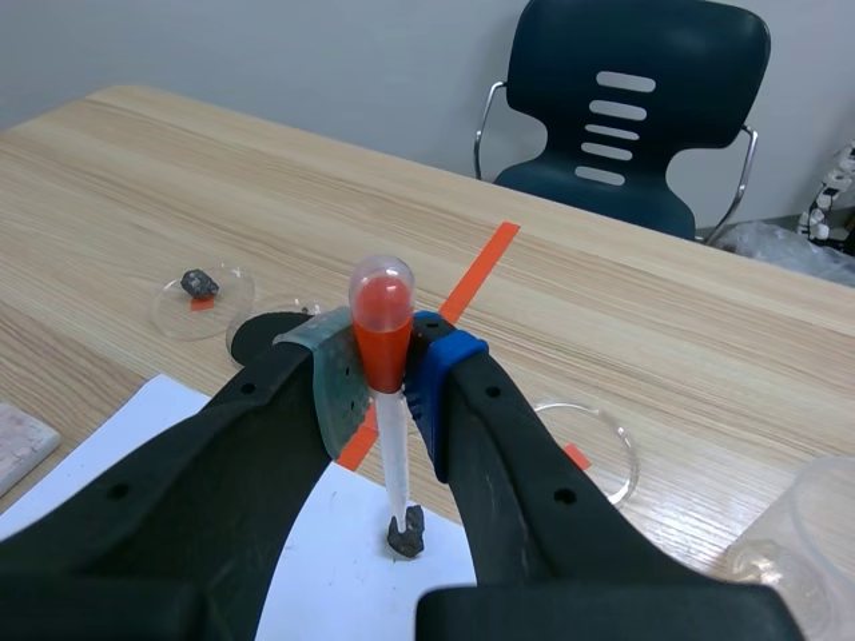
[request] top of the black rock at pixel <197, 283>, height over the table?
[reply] 0.7 inches.
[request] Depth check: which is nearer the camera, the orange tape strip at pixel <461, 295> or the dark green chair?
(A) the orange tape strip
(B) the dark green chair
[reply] A
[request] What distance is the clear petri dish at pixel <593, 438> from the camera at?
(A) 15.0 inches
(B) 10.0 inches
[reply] A
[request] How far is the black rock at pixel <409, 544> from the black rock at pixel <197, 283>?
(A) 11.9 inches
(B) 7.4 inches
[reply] A
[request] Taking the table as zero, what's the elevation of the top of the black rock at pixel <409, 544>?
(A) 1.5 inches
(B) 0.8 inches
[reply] B
